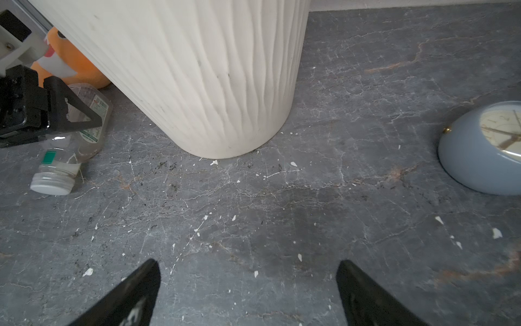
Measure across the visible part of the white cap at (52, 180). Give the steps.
Real size ≈ 3.2 cm
Edge pixels: (50, 194), (54, 173)
Size in the image = √((54 − 50)² + (194 − 173)²) = 21 px
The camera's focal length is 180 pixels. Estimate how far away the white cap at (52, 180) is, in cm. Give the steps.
Depth = focal length × real size / size in the image = 180 × 3.2 / 21 = 27.4 cm
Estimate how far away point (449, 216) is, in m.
0.194
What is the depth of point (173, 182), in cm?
26.0
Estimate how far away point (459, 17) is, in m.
0.312
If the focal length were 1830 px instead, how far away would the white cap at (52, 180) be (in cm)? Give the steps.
Depth = focal length × real size / size in the image = 1830 × 3.2 / 21 = 278.9 cm
